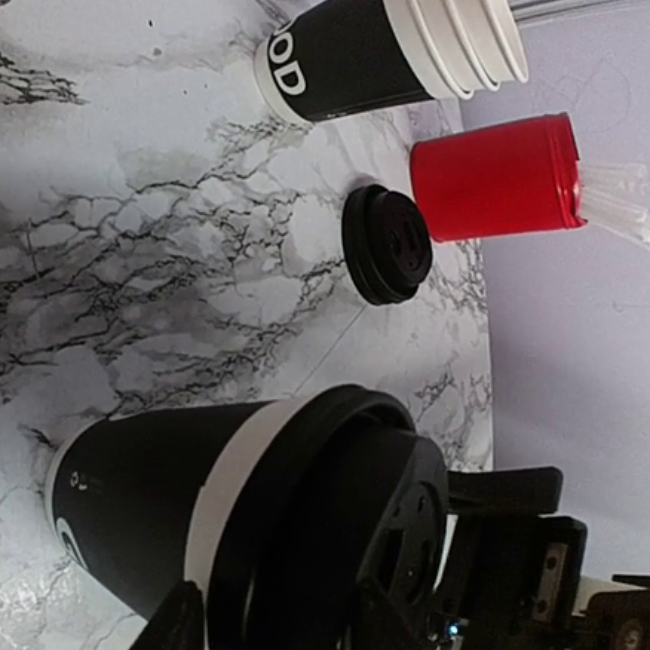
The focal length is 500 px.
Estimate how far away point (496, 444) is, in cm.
68.0
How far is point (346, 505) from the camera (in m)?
0.090
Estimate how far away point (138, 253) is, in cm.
20.6
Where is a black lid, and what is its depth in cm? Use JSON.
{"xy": [386, 241], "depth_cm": 32.7}
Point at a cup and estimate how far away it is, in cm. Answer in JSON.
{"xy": [505, 178], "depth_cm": 38.5}
